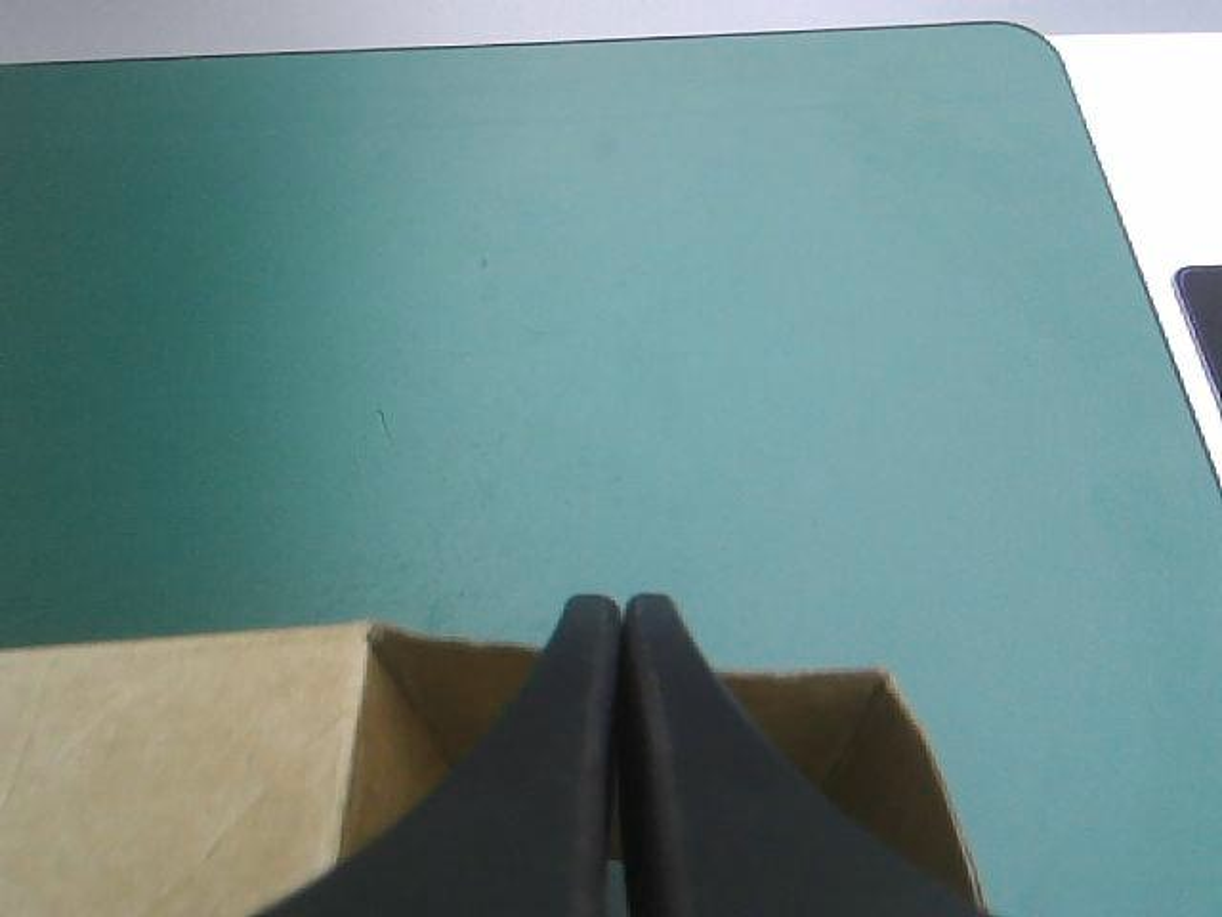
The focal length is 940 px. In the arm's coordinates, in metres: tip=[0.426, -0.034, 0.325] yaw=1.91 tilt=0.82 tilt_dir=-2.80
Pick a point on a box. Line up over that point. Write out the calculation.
Box: pixel (172, 747)
Where the gripper would land: (606, 805)
Gap right in the picture ≈ -0.083 m
Gap up in the picture ≈ -0.004 m
Picture right, in the arm's axes = (cos(yaw), sin(yaw)) = (cos(1.91), sin(1.91)) = (-0.333, 0.943)
Picture up, in the arm's axes = (-sin(yaw), cos(yaw)) = (-0.943, -0.333)
Move = gap right × picture right + gap up × picture up = -0.083 × (-0.333, 0.943) + (-0.004) × (-0.943, -0.333) = (0.031, -0.077) m
New position = tip + move = (0.426, -0.034) + (0.031, -0.077) = (0.457, -0.111) m
Distance to move = √(0.031² + (-0.077)²) = 0.083 m
Lined up already (within 0.02 m)? 0.083 ≥ 0.02, so no
